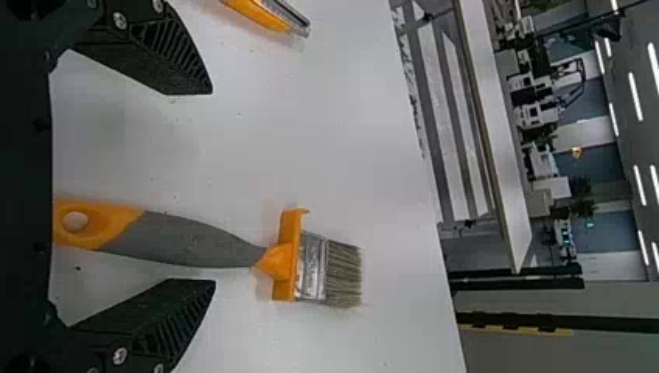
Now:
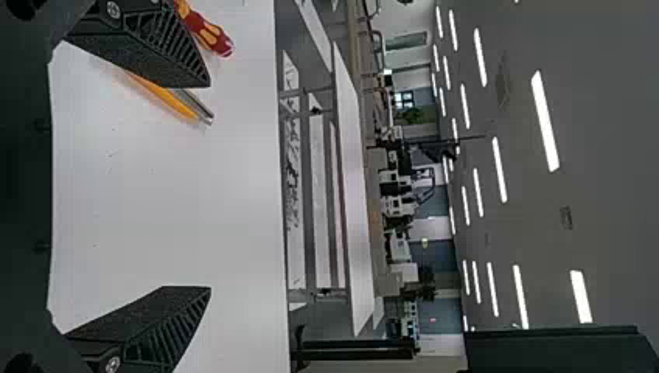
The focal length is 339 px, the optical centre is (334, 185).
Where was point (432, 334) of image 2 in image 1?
[594, 253]
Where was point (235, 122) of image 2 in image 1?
[340, 30]
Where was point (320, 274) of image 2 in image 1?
[456, 204]
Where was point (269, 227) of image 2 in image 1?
[407, 164]
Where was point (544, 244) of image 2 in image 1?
out of view
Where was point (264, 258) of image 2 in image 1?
[408, 204]
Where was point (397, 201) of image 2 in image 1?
[534, 109]
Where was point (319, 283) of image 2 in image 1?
[456, 215]
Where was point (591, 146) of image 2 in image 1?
out of view
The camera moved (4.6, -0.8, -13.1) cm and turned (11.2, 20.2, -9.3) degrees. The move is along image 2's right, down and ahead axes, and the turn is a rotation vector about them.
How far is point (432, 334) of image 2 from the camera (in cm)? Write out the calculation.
Same point in image 1: (594, 253)
Lens distortion: small
Corrected for the turn = (594, 253) rotated by (-11.2, -20.2, 9.3) degrees = (433, 336)
Disparity in y = 336 - 334 = 2 px, too small to triangulate
Depth ≈ 1124.1 cm
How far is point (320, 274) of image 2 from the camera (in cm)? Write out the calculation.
Same point in image 1: (456, 204)
Lens distortion: small
Corrected for the turn = (456, 204) rotated by (-11.2, -20.2, 9.3) degrees = (324, 279)
Disparity in y = 279 - 274 = 5 px, too small to triangulate
Depth ≈ 341.1 cm
